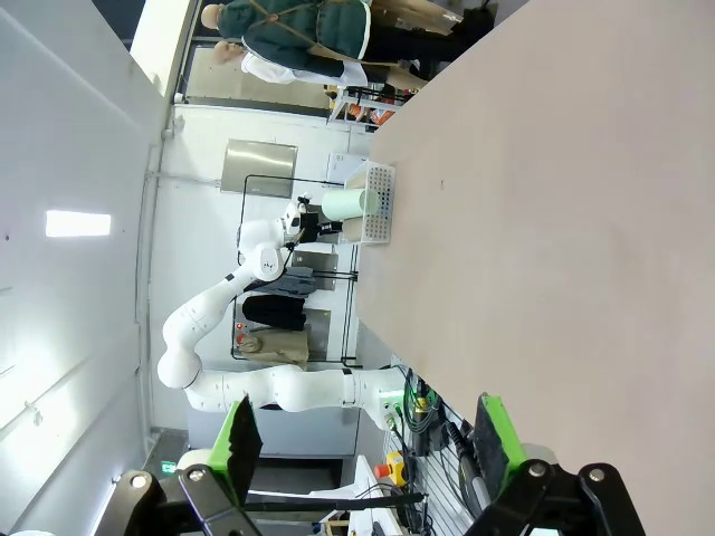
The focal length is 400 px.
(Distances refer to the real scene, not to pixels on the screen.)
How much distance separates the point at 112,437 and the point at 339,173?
3.412 m

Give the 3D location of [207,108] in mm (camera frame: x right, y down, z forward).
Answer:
(-1603, -1840, 3838)

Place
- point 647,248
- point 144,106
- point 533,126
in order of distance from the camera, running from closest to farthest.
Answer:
1. point 647,248
2. point 533,126
3. point 144,106

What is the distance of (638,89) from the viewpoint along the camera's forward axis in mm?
275

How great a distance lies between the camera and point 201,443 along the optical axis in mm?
3955

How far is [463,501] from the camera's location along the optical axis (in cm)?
77.7

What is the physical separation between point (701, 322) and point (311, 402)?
0.962m

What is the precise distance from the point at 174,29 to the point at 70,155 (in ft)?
7.336

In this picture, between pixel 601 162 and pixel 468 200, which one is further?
pixel 468 200

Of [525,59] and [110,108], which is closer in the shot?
[525,59]

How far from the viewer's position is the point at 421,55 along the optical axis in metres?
1.965

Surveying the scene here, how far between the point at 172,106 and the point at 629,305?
176.59 inches

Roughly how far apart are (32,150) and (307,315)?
10.734ft

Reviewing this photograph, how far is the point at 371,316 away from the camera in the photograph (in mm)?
1111

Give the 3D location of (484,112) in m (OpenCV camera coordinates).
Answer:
(0.190, -0.258, 0.560)

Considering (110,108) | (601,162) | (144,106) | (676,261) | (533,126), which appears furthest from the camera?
(144,106)

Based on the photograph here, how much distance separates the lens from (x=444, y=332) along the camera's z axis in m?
0.659

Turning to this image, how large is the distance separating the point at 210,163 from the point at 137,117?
3.486ft

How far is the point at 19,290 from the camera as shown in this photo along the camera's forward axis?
159.7 centimetres

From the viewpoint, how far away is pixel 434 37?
1.938 metres

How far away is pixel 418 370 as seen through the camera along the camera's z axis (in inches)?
29.58

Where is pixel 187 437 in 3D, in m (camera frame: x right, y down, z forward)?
(-1.959, 1.764, 4.142)

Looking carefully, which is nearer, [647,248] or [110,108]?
[647,248]
